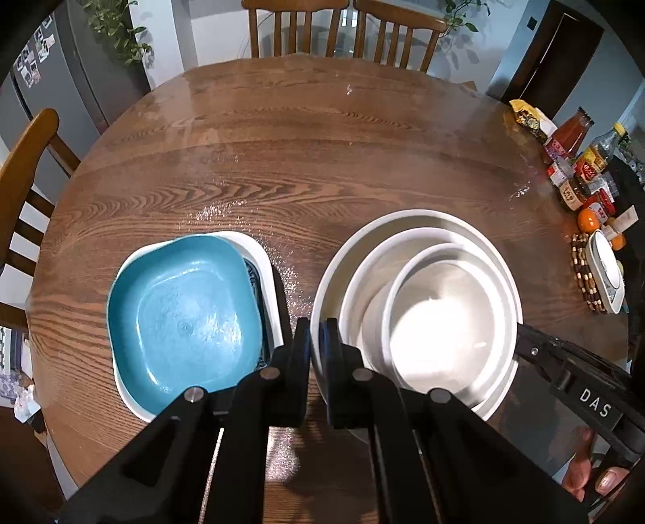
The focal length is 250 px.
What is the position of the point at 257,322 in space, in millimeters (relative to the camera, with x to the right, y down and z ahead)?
(-42, 37, 150)

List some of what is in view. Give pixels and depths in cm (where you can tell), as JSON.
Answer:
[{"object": "round wooden table", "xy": [306, 161], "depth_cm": 25.7}, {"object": "dark door", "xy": [552, 53]}]

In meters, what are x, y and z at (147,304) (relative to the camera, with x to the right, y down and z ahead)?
(-0.145, 0.034, 0.164)

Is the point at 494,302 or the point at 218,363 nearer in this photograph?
the point at 494,302

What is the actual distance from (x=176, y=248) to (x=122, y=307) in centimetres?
7.0

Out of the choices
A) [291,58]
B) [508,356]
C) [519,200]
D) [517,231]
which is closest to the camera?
[508,356]

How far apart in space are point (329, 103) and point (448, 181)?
0.203 metres

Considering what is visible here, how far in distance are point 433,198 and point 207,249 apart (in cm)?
23.7

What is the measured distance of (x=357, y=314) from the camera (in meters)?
0.120

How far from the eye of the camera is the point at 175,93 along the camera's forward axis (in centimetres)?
31.8

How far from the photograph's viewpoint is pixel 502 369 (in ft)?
0.331

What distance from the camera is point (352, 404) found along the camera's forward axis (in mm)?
67

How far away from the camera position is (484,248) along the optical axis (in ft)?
0.437

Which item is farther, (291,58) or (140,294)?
(291,58)

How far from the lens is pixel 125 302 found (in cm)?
15.3

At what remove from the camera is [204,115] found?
11.24 inches

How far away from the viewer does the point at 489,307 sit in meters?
0.120

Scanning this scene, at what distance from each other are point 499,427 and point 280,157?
1.218 feet
